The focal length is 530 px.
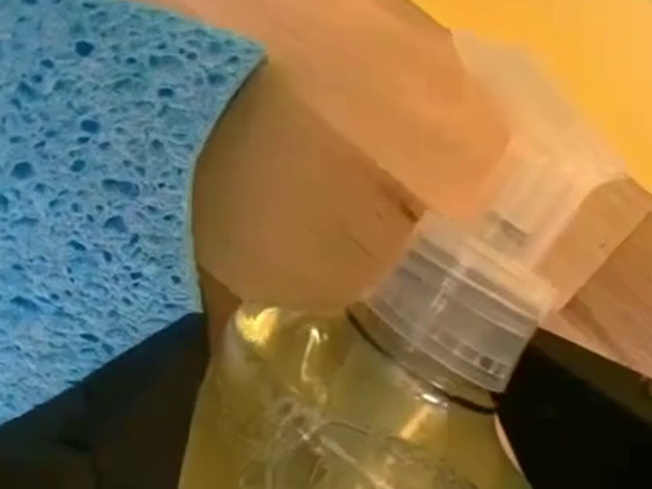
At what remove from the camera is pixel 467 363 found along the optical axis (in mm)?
85

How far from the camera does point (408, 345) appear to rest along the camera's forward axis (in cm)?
8.4

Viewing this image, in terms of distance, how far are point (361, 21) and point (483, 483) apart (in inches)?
3.61

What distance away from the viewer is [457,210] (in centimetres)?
11.6

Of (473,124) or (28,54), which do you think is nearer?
(28,54)

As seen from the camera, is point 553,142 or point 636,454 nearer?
point 636,454

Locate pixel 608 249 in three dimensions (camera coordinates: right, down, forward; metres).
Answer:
(0.062, 0.001, 0.118)

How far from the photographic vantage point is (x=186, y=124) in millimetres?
93

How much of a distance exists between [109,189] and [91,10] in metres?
0.031

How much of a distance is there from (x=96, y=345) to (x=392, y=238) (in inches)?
2.55

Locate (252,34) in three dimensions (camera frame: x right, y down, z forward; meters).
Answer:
(-0.015, -0.044, 0.109)

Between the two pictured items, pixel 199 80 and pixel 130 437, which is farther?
pixel 199 80

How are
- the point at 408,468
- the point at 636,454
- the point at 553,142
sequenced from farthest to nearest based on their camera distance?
the point at 553,142 → the point at 408,468 → the point at 636,454

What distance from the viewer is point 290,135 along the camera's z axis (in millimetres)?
113

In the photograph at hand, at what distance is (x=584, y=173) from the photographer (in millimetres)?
106

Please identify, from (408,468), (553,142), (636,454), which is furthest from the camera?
(553,142)

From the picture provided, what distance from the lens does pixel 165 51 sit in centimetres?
9.0

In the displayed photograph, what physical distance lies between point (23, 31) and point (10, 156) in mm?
22

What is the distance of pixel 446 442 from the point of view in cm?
8.8

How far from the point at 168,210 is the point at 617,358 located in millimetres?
104

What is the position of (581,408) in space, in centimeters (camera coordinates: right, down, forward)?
(3.6, 2.4, 7.7)

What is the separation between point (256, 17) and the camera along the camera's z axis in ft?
0.357

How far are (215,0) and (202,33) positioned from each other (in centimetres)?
2.0
